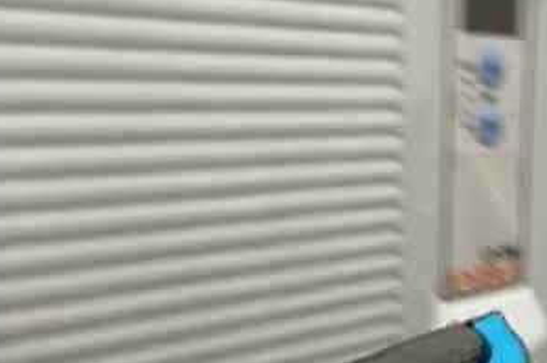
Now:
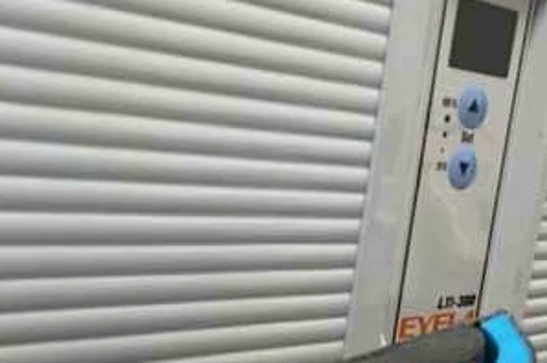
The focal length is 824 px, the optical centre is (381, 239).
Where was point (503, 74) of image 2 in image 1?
[515, 33]
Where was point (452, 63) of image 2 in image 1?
[464, 29]
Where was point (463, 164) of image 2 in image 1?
[489, 123]
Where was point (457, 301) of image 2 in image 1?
[503, 255]
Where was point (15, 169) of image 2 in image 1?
[83, 173]
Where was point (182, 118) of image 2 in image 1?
[222, 110]
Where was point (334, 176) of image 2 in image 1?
[368, 148]
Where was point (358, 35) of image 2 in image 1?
[372, 14]
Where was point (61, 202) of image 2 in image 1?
[127, 198]
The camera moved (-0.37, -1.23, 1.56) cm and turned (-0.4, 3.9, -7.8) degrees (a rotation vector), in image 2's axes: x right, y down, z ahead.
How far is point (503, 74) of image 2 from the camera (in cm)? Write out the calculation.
Match in image 1: (515, 33)
Lens distortion: small
Corrected for the turn = (515, 33) rotated by (0.4, -3.9, 7.8) degrees = (485, 45)
Shift in y = 45 - 74 = -29 px
Pixels from centre = 45 - 239 = -194 px
Depth = (focal length · move down - pixels from centre · move ahead) / shift = (824 · (-1.23) - (-194) · 1.56) / (-29) = (-1013.52 - (-302.64)) / (-29) = -710.88 / (-29) = 24.5 cm
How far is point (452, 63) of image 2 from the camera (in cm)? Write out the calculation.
Match in image 1: (464, 29)
Lens distortion: small
Corrected for the turn = (464, 29) rotated by (0.4, -3.9, 7.8) degrees = (436, 33)
Shift in y = 33 - 63 = -30 px
Pixels from centre = 33 - 239 = -206 px
Depth = (focal length · move down - pixels from centre · move ahead) / shift = (824 · (-1.23) - (-206) · 1.56) / (-30) = (-1013.52 - (-321.36)) / (-30) = -692.16 / (-30) = 23.1 cm
